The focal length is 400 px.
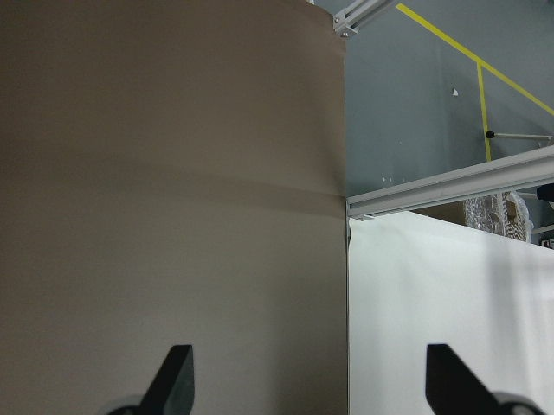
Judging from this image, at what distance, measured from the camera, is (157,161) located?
1.450ft

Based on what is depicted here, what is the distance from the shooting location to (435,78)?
8.339 feet

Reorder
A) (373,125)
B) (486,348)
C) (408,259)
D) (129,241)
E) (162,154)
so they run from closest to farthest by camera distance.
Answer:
(129,241) < (162,154) < (408,259) < (486,348) < (373,125)

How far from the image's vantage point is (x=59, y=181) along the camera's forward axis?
0.378m

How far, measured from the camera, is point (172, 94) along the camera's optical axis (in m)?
0.474

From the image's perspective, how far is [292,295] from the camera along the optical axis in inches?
20.54

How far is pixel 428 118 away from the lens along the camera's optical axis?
7.727ft

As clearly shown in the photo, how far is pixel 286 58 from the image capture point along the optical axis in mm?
604

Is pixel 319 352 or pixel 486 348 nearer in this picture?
pixel 319 352

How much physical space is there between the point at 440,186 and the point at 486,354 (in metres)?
0.495

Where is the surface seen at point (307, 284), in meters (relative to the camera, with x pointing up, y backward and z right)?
(-0.106, -0.541, 0.040)

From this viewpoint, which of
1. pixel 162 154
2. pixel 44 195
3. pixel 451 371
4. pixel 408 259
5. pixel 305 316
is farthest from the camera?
pixel 408 259

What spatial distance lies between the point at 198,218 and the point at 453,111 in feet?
8.212

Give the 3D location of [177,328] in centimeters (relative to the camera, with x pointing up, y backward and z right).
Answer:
(-12.9, -41.9, -10.5)

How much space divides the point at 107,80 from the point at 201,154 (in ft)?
0.414

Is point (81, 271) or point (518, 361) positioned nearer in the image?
point (81, 271)

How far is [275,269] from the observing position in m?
0.512

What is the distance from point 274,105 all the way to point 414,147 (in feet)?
5.887

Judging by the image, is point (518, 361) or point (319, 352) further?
point (518, 361)

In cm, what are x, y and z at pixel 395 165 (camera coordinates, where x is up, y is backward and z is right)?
(20.7, -204.1, 59.6)

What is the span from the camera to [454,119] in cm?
254.2

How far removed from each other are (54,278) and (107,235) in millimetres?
61

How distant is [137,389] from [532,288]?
99.7cm
